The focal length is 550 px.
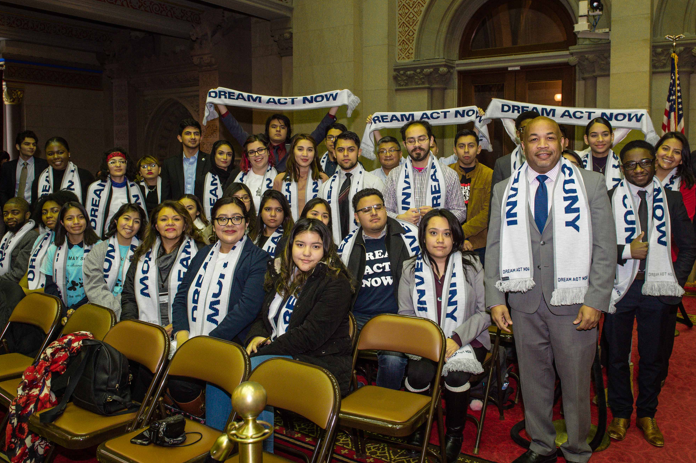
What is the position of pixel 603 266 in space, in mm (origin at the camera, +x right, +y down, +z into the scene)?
(1141, 158, 2474)

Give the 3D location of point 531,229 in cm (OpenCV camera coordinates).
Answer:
(86, -1, 260)

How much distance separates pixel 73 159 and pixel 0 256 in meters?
7.15

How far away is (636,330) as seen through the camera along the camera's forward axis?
438 cm

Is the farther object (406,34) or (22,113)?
(22,113)

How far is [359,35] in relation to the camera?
775cm

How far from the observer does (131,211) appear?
3834 mm

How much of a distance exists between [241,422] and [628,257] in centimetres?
255

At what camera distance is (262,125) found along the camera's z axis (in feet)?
28.4

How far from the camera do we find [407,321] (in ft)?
8.96

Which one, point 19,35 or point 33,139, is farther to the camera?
point 19,35

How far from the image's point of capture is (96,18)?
8423 mm

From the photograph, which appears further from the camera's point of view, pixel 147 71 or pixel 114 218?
pixel 147 71

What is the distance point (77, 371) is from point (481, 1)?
274 inches

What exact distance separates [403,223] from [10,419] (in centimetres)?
247

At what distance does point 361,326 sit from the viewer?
333 centimetres

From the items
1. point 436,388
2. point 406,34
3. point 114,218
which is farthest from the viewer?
point 406,34

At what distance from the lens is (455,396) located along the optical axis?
2.83 meters

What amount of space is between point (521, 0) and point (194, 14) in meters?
5.27

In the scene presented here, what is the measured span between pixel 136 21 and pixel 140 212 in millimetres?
6157

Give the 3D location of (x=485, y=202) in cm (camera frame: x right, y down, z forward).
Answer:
(109, -23, 439)

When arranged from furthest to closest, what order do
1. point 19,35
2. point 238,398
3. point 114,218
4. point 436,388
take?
point 19,35 > point 114,218 > point 436,388 > point 238,398

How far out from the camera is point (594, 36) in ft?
20.9
